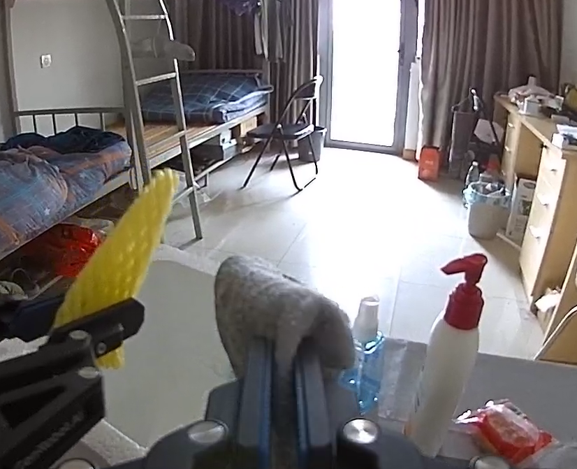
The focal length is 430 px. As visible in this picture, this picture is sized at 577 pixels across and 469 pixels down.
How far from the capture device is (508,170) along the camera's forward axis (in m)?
2.437

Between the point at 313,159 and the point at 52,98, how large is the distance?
202.2 centimetres

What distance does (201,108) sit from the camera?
2975 millimetres

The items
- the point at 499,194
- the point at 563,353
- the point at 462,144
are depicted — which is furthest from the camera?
the point at 462,144

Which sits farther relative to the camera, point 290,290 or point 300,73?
point 300,73

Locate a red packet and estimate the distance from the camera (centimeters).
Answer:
(508, 427), 33.3 centimeters

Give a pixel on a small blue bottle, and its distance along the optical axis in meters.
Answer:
[368,357], 0.358 meters

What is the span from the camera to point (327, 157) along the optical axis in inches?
144.05

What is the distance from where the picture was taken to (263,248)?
2.255m

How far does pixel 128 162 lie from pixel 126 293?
1.890m

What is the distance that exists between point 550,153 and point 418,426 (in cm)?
174.9

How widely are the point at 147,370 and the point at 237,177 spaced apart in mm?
2907

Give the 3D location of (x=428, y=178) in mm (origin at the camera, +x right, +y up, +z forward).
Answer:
(1110, 443, 3255)

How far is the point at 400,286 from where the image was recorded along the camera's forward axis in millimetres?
1952

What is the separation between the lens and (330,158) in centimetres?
366.0

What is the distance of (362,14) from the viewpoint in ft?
11.068

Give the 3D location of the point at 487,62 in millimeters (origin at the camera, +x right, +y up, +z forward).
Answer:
(1638, 1413, 3051)

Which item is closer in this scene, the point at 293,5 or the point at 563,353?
the point at 563,353

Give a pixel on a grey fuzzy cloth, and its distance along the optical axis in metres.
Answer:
(274, 301), 0.126 metres

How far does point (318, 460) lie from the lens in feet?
0.234

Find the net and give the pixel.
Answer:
[134, 252]
